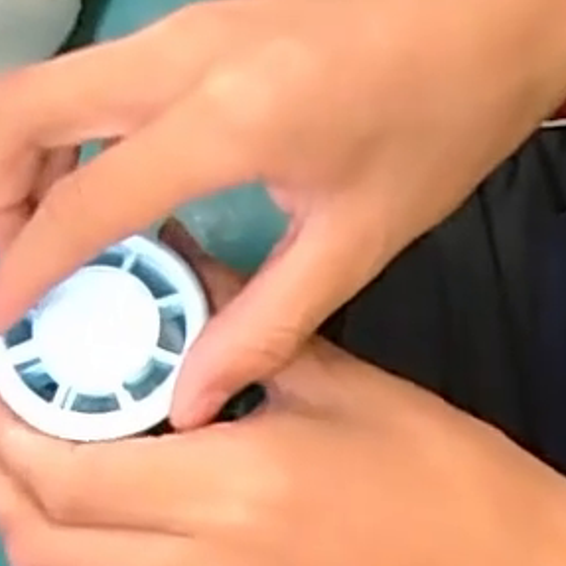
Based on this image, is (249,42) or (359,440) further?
(359,440)

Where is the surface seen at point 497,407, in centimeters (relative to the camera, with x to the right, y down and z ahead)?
(9.5, 5.5, 50.6)

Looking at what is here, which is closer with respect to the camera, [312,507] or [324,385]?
[312,507]

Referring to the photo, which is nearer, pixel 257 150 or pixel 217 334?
pixel 257 150

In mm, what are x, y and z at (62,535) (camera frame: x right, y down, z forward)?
(-54, 62, 270)

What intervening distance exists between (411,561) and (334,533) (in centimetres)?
2.1

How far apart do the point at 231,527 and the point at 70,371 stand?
58 mm

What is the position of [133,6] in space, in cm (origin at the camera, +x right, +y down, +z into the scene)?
(-5.4, -10.0, 38.9)

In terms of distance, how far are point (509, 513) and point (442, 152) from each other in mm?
91

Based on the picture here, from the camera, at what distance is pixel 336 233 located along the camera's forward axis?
10.18 inches

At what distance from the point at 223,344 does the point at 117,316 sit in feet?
0.11

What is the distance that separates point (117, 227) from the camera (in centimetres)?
25.2

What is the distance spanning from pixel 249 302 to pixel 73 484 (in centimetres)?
6.1

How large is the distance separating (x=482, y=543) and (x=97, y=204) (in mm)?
123

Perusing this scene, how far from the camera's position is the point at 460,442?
284mm

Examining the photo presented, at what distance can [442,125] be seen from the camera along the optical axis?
0.26m

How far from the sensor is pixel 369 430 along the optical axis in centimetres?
27.4

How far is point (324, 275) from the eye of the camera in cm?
26.2

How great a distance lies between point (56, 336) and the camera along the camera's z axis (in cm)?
28.0

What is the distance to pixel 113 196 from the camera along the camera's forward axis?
0.25 metres

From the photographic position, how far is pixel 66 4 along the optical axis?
0.34 m
